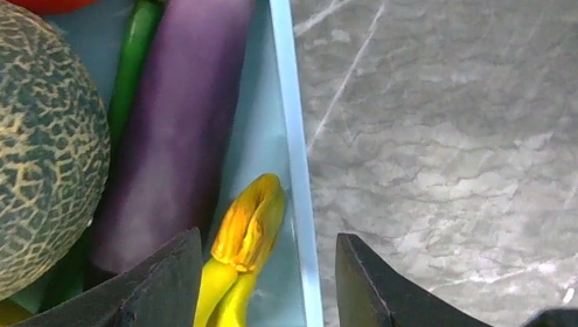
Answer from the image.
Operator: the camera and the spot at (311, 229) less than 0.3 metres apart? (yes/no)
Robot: yes
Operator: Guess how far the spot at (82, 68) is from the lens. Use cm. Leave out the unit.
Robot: 18.5
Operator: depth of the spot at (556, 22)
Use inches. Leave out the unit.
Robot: 9.0
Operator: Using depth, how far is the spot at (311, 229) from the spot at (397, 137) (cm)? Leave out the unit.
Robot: 9.5
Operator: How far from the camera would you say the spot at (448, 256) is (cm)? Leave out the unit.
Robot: 25.5
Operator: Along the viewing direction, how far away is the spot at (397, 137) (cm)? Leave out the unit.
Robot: 24.3
